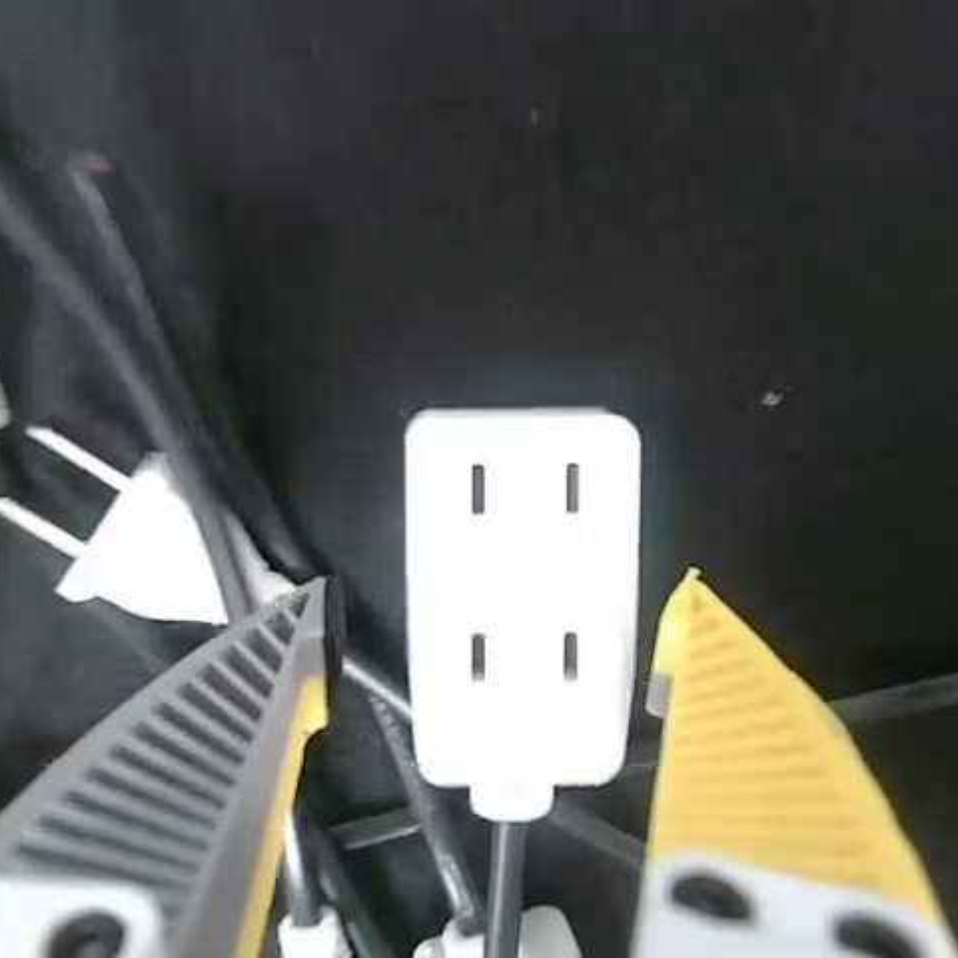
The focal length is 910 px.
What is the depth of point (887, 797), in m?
0.146
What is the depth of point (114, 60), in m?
0.116
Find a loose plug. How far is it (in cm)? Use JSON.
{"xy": [144, 559], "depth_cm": 12.5}
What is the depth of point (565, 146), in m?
0.118
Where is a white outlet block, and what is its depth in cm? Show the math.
Position in the image: (519, 659)
Edge pixels: (522, 410), (522, 823)
Apparent span = 823 - 410 = 413 px
True span ≈ 5.1 cm
Depth = focal length * true span / apparent span = 910 * 5.1 / 413 = 11.2 cm
